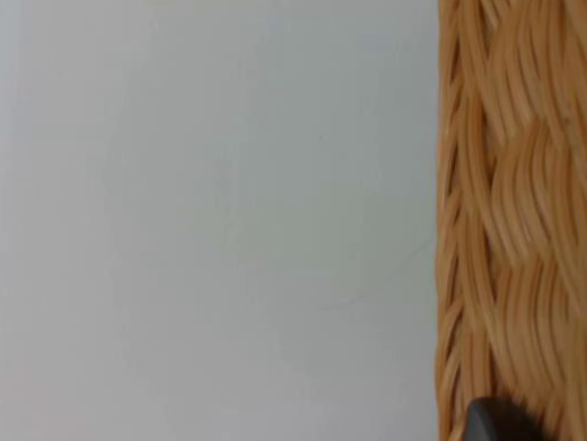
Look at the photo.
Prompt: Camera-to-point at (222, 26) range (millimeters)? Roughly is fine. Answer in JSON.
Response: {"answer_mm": 229}

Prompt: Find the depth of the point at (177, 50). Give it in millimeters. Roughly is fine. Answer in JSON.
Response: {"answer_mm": 223}

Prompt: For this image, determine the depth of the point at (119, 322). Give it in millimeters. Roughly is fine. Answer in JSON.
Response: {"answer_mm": 203}

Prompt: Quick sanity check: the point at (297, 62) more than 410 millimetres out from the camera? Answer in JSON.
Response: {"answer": false}

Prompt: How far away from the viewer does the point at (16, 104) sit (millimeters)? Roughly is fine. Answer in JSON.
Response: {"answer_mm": 202}

